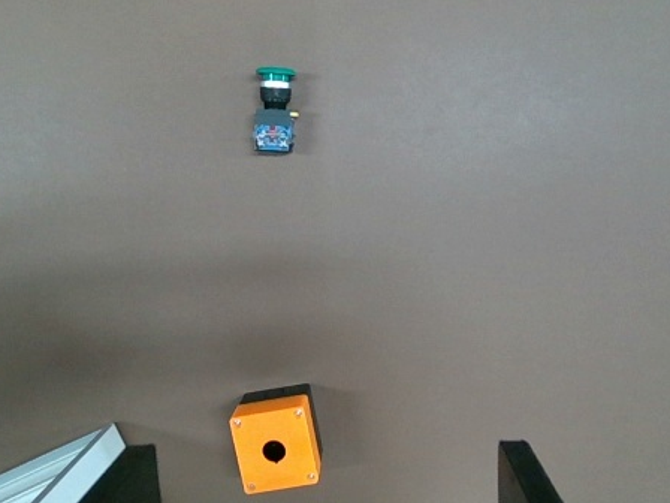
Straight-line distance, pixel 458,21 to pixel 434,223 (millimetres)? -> 197 mm
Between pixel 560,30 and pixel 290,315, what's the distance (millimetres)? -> 388 mm
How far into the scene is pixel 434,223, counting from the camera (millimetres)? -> 579 mm
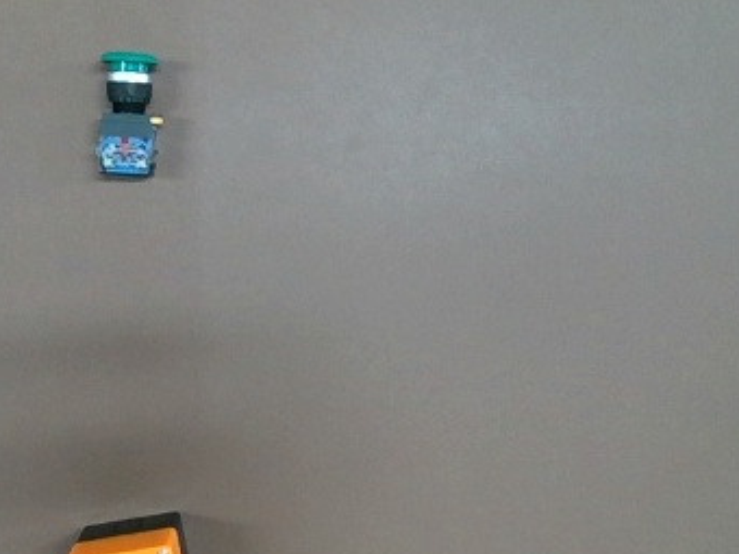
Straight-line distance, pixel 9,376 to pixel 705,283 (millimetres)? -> 491 mm
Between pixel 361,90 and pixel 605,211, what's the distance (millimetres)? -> 187 mm
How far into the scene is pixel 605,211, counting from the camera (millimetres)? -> 604 mm
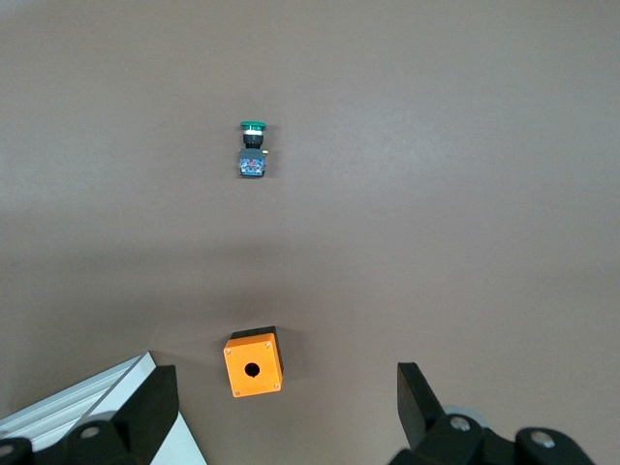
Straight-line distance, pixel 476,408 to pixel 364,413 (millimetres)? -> 187 mm
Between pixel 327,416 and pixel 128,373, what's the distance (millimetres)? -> 322 mm
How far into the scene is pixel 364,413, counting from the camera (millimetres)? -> 624 mm
